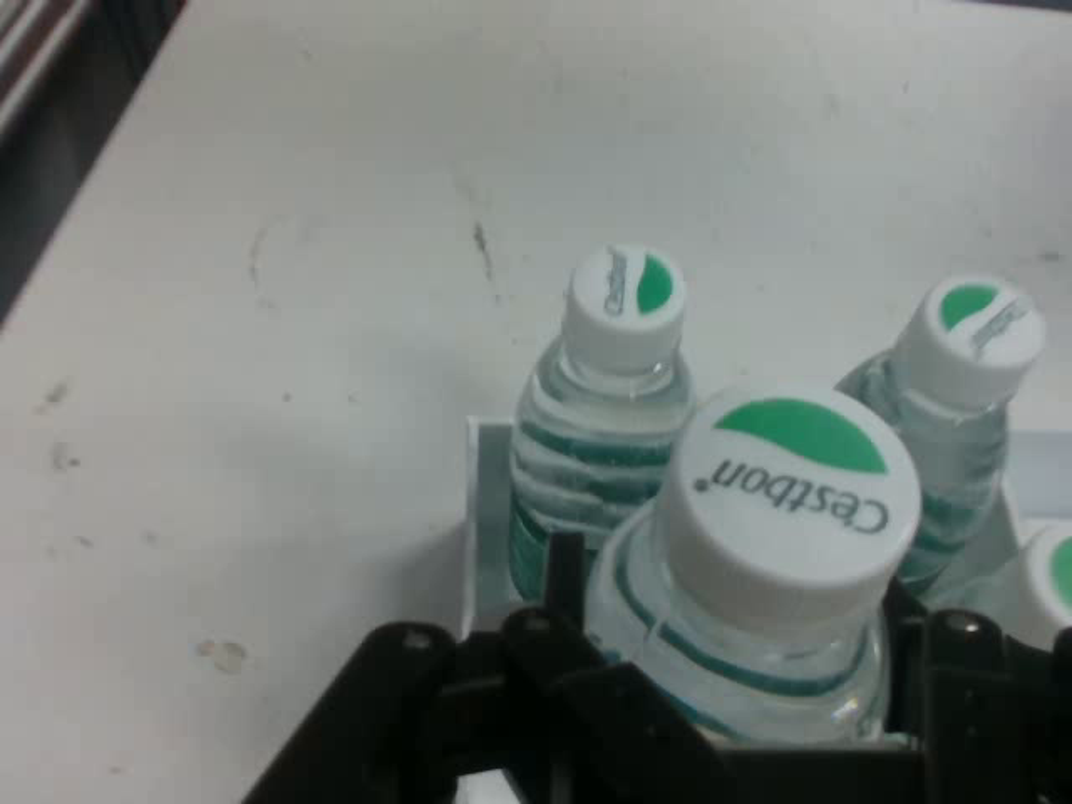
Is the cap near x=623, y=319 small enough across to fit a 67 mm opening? yes
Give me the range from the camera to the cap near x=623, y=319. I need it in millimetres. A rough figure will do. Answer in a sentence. The z-distance from the camera to the cap near x=623, y=319 is 269 mm.
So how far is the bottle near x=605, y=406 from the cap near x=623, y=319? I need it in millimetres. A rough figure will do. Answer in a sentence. From the bottle near x=605, y=406 to the cap near x=623, y=319 it is 36 mm.
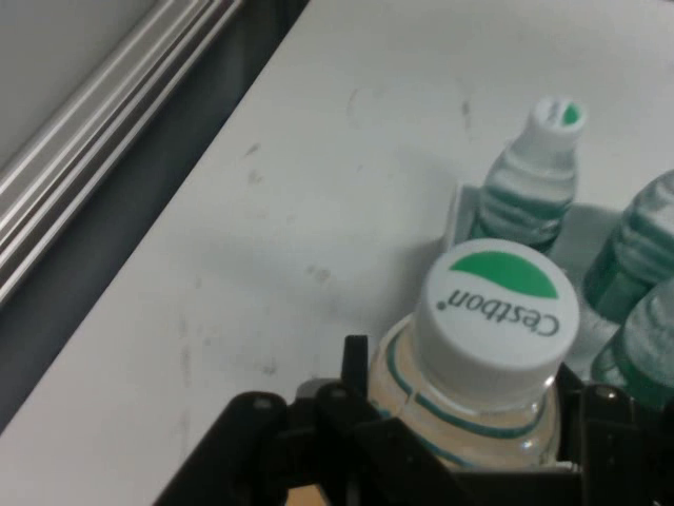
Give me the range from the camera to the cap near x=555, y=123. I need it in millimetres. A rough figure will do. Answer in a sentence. The z-distance from the camera to the cap near x=555, y=123 is 379 mm.
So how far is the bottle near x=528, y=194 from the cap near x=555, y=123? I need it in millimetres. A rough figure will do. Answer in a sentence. From the bottle near x=528, y=194 to the cap near x=555, y=123 it is 52 mm.
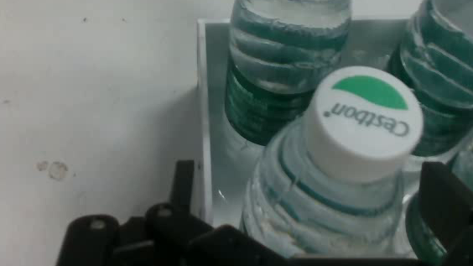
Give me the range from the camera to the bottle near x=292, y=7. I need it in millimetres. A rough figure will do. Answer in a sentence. The z-distance from the camera to the bottle near x=292, y=7 is 230 mm.
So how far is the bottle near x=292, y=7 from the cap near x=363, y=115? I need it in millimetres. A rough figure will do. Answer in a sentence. From the bottle near x=292, y=7 to the cap near x=363, y=115 it is 86 mm.
